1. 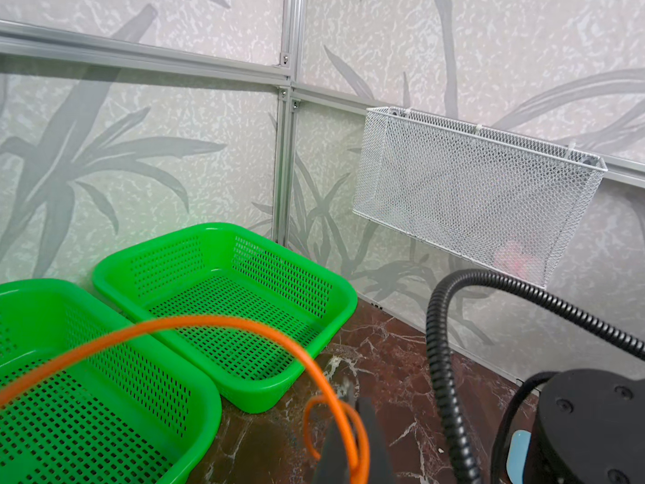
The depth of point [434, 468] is 0.391 meters.
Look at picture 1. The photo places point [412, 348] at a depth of 0.566 meters.
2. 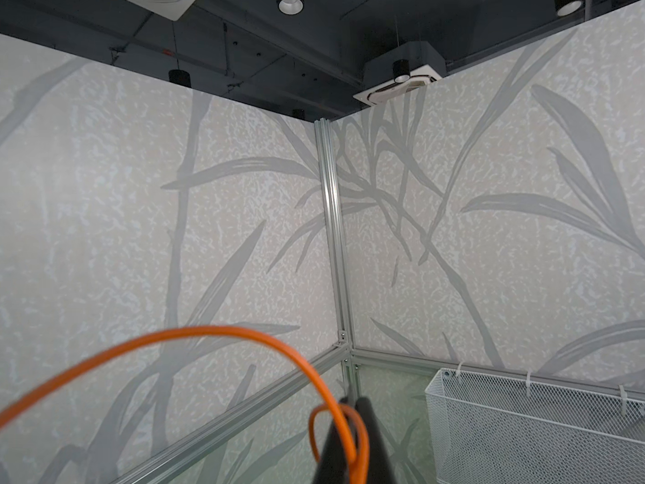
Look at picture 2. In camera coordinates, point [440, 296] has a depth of 0.653 meters.
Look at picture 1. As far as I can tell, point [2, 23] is 0.355 meters from the camera.
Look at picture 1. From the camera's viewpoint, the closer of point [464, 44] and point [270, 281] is point [464, 44].
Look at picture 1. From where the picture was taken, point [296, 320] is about 0.592 meters away.
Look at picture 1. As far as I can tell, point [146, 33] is 0.478 meters from the camera.
